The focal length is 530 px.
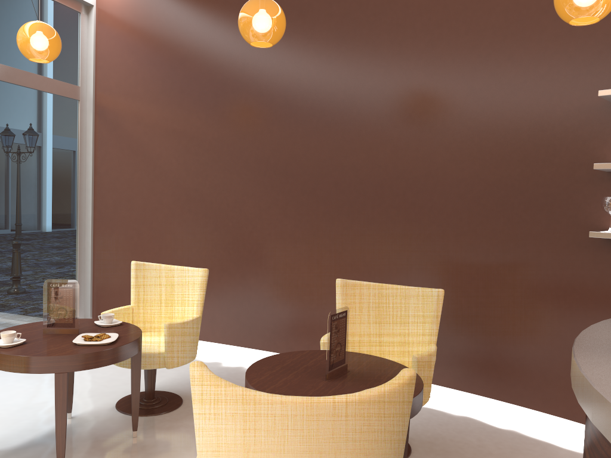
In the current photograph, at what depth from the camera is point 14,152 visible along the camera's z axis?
4.83 metres

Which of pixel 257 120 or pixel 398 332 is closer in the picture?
pixel 398 332

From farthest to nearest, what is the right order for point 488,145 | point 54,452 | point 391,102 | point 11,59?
point 11,59 > point 391,102 > point 488,145 > point 54,452

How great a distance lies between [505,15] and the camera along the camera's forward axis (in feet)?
12.6

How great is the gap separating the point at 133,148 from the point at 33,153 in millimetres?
927

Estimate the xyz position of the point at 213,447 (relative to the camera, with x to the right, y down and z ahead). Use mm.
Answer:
(-280, 668, 1616)

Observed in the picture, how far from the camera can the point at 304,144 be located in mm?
4764

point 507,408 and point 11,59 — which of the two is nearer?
point 507,408

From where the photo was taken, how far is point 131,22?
17.8 ft

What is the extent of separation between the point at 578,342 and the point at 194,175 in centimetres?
410

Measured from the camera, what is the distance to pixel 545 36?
12.1 ft

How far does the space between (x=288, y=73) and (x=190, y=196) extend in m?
1.55

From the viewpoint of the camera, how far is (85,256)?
18.8 feet

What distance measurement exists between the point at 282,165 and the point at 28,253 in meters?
2.57

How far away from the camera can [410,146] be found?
4.30m

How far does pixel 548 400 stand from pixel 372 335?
134 cm

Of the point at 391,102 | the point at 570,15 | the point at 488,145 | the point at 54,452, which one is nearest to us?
the point at 570,15

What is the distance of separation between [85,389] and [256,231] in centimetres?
196

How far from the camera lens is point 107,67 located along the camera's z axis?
5.56 meters

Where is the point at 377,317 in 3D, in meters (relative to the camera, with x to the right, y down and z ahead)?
(0.50, 0.61, 3.63)

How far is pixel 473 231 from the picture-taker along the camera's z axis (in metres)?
4.03

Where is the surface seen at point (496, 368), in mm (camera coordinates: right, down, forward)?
(1427, 1039, 3947)

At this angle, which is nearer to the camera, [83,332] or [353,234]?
[83,332]
